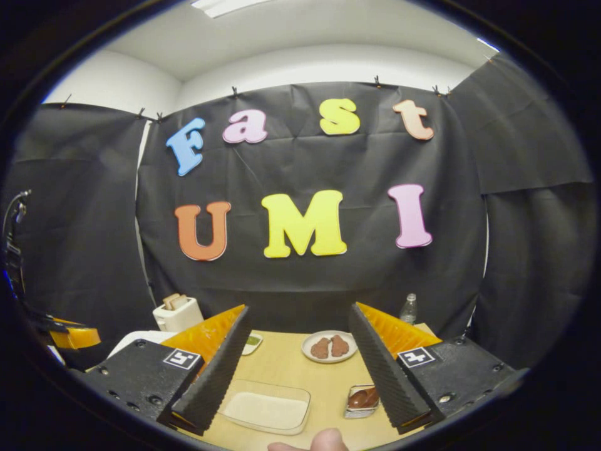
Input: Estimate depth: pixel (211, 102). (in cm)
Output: 92.8 centimeters
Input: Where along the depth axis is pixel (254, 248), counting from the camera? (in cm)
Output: 86.8 centimeters
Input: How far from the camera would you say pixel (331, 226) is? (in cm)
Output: 85.2 centimeters
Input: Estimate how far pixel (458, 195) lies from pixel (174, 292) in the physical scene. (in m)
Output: 1.566 meters
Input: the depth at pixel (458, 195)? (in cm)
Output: 75.4 centimeters
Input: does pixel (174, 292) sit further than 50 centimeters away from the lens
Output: yes
